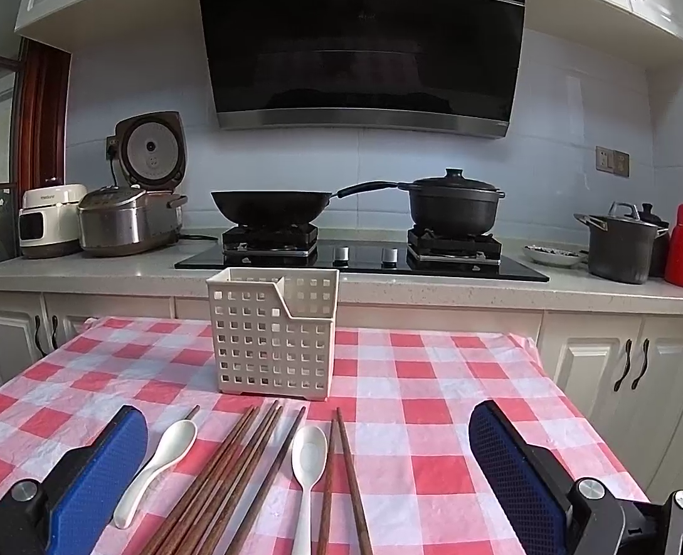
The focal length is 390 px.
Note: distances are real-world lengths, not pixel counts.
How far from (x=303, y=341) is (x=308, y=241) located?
1.638 ft

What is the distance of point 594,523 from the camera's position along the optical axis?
54 millimetres

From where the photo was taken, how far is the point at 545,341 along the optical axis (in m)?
0.72

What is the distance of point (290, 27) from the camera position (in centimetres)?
91.1

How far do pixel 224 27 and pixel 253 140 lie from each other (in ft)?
1.34

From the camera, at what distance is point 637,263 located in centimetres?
76.4

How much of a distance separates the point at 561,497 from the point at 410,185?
2.932ft

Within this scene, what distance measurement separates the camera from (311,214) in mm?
943

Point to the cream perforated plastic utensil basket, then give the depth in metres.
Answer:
(273,340), 0.443 metres

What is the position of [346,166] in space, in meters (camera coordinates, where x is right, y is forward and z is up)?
(0.020, 1.230, 0.362)

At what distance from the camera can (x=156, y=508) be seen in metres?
0.26

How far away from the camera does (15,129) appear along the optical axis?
103.6 cm

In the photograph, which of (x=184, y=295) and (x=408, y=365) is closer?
(x=408, y=365)

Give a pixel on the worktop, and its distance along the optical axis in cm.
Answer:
(433, 387), 49.7 cm

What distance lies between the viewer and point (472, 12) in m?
0.84

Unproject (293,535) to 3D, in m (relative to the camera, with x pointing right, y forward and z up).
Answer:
(-0.034, 0.249, -0.198)

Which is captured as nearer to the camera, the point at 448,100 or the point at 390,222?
the point at 448,100

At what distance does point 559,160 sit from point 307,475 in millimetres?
1338

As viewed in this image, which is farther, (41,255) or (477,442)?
(41,255)
